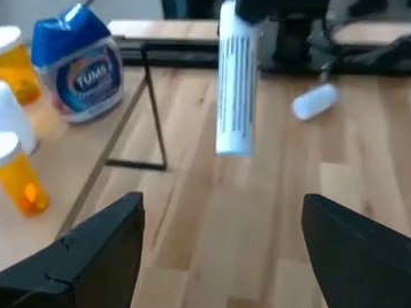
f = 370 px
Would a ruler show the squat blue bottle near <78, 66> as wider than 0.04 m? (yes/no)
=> Yes.
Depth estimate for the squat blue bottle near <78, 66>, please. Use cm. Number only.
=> 29.9
